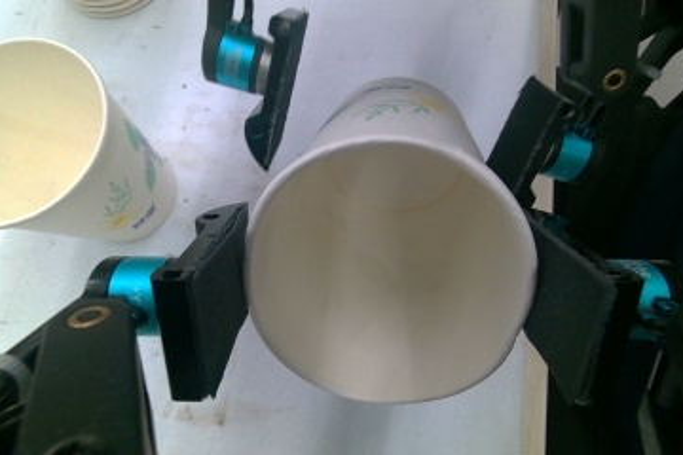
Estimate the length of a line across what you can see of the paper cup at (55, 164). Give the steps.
True size ≈ 7.0 cm
Endpoints: (55, 44), (55, 232)
Apparent size = 232 − 44 = 188 px
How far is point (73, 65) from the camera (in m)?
0.156
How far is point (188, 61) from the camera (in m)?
0.240
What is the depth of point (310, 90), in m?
0.233
